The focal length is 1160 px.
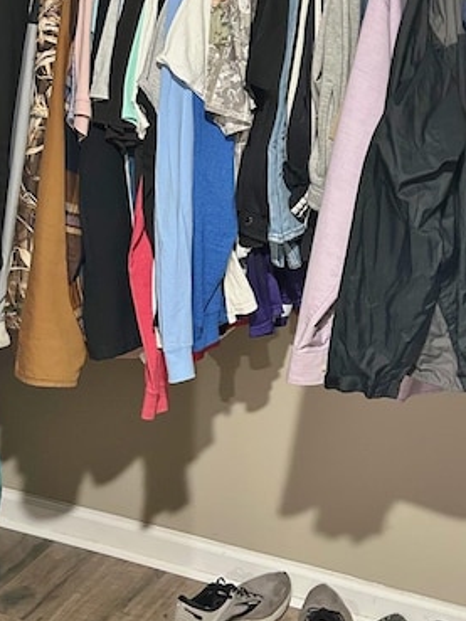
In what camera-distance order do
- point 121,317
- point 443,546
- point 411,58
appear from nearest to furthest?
point 411,58, point 121,317, point 443,546

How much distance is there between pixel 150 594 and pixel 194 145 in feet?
4.18

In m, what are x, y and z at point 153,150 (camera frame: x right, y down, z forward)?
(-0.14, -0.29, 2.06)

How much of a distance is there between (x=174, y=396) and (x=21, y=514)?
0.59 m

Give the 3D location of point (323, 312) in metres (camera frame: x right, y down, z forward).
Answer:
(0.15, 0.00, 1.96)

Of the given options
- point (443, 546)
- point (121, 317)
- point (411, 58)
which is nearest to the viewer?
point (411, 58)

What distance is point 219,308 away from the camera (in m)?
2.14

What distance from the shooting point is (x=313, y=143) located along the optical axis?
1960 mm

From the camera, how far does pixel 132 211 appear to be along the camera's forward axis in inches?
83.8

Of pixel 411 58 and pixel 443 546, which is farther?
pixel 443 546

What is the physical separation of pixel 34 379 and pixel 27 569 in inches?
35.2

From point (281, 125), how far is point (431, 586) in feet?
3.92

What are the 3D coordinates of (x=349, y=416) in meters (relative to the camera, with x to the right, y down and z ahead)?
(0.26, 0.23, 2.61)

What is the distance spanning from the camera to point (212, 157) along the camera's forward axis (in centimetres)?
204

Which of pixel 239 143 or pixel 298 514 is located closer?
pixel 239 143

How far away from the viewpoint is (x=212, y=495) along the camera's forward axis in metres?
2.84

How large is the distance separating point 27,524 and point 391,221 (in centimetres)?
161

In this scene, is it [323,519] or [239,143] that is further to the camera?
[323,519]

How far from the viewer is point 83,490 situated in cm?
302

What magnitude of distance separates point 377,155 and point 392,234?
0.44 feet

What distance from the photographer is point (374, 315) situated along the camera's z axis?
1907 mm

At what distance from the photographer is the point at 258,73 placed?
1953 millimetres

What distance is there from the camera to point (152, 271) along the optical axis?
214 centimetres
